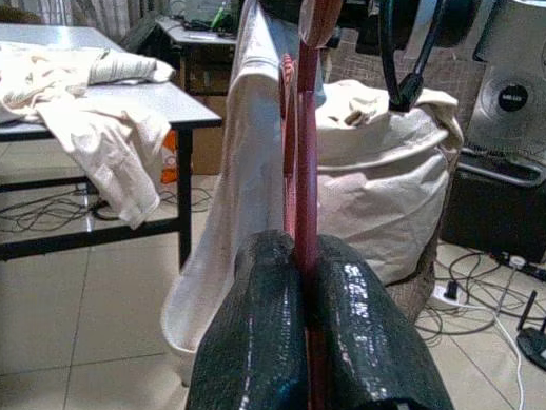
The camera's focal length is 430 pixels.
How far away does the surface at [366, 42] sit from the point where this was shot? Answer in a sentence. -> From where the picture was taken, the surface at [366, 42] is about 29.5 cm away.
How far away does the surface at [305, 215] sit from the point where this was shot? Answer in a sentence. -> The estimated depth of the surface at [305, 215] from the camera is 7.7 cm.
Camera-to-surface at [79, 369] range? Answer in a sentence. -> The distance between the lens and the surface at [79, 369] is 101.2 cm.
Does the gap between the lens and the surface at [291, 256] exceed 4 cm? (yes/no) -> yes
